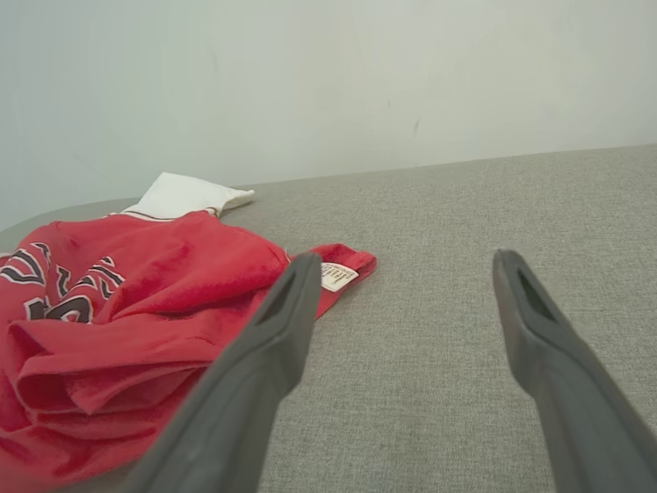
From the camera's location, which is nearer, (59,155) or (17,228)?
(17,228)

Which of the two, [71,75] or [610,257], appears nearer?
[610,257]

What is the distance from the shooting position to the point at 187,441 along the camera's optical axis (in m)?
0.067

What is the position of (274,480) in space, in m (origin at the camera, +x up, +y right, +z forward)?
(-0.105, -0.023, 0.198)

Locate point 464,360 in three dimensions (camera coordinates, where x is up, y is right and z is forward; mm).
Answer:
(-59, 69, 210)

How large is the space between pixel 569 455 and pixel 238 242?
273mm

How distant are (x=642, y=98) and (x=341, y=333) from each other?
1.642 ft

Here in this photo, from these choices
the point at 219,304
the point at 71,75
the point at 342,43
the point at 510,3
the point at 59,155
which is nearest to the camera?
the point at 219,304

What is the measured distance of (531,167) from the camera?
37.7cm

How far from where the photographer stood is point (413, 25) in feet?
1.732

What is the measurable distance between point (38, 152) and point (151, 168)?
0.219 metres

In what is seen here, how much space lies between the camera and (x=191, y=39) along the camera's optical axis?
641 mm

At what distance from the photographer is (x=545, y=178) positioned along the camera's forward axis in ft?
1.127

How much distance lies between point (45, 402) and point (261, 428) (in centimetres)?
17.3

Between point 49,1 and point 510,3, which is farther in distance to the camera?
point 49,1

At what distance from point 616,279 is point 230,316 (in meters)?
0.226

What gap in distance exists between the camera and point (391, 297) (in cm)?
26.4

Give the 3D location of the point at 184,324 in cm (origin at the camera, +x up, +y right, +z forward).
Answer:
(-4.2, -7.5, 25.0)

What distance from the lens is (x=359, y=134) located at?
62.6cm

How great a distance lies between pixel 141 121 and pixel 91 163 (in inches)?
5.66

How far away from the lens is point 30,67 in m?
0.757

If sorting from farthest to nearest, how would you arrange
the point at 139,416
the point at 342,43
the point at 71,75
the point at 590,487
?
the point at 71,75, the point at 342,43, the point at 139,416, the point at 590,487

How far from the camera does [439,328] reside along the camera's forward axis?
23.1 centimetres
